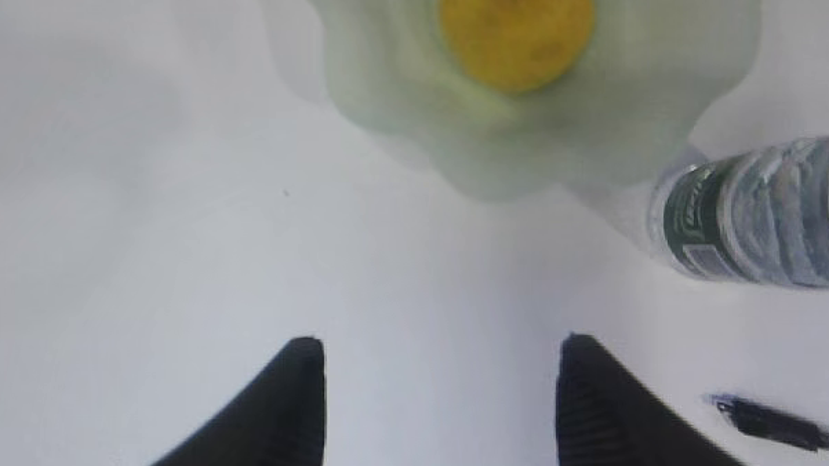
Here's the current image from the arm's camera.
(1) Report fingertip-to-bottle range. (in cm) A rough figure will do. Tell me briefly.
Solution: Measured from the fingertips, the bottle is 17 cm away.
